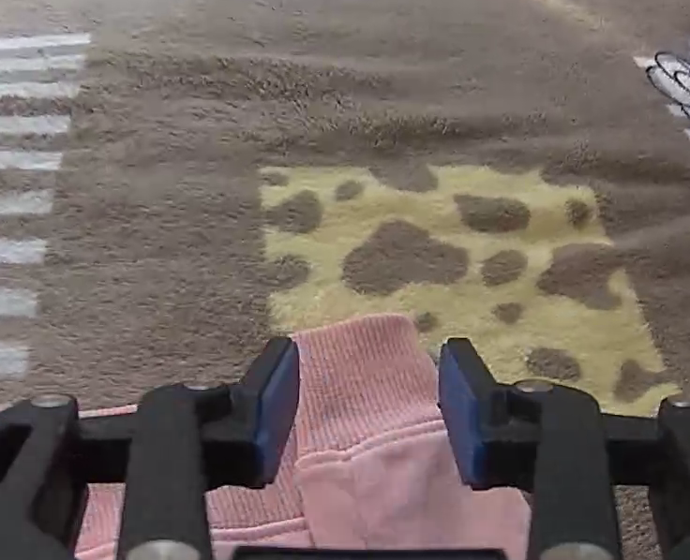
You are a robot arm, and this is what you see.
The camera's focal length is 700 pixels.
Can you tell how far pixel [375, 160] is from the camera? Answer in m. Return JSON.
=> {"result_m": 0.295}
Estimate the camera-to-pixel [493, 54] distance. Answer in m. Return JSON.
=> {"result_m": 0.360}
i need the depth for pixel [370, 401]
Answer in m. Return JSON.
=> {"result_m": 0.215}
